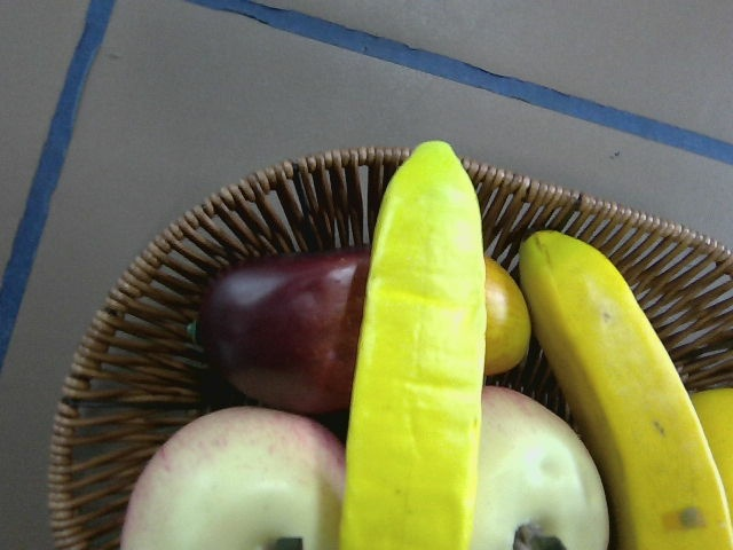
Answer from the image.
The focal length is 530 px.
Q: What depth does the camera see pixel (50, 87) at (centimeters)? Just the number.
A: 22.3
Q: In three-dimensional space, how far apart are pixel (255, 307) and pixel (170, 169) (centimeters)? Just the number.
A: 9.2
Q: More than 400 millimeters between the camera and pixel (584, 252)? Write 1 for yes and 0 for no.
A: 0
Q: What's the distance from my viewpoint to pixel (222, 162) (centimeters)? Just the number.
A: 23.0
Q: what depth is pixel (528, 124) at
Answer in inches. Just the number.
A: 9.8
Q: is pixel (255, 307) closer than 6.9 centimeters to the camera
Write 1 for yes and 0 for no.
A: 0
